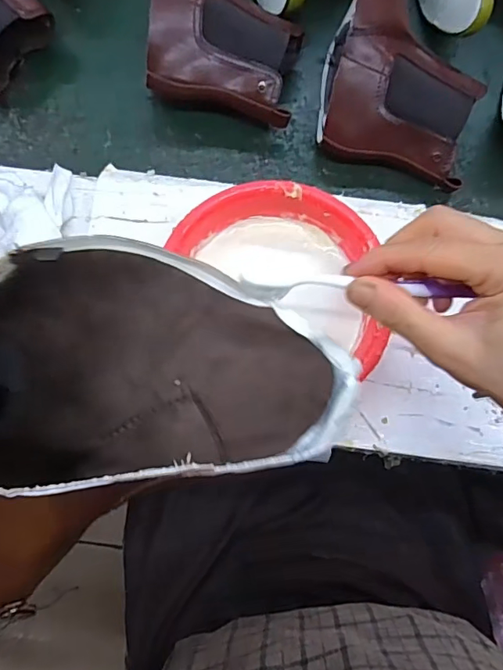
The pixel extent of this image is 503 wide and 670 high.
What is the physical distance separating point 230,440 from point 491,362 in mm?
142

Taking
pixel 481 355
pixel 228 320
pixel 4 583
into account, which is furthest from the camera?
pixel 228 320

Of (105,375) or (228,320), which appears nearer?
(105,375)

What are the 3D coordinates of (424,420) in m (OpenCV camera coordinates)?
(0.161, 0.080, 0.461)

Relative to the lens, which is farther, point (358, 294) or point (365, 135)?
point (365, 135)

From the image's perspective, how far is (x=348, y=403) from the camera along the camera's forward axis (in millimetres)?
247

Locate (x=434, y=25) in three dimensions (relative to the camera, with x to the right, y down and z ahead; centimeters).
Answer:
(20.1, -34.0, 54.6)

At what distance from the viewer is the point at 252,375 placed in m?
0.28

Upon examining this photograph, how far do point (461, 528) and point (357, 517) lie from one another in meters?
0.11

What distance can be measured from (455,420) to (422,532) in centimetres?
11.5

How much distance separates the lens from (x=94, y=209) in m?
0.48

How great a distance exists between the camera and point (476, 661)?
0.815 feet

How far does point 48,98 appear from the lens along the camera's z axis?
54.6 centimetres

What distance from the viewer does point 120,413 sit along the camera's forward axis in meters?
0.26

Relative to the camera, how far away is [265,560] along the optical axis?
1.301 feet

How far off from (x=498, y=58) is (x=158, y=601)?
26.91 inches

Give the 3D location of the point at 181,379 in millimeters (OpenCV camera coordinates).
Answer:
(-38, 24, 265)

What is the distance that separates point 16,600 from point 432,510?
0.40 meters

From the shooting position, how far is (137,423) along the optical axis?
0.843 feet

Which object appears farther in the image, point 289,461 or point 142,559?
point 142,559

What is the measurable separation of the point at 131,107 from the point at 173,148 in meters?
0.07

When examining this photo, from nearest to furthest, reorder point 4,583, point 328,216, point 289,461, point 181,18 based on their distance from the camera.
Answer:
point 289,461, point 4,583, point 328,216, point 181,18

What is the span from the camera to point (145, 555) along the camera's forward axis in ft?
1.58
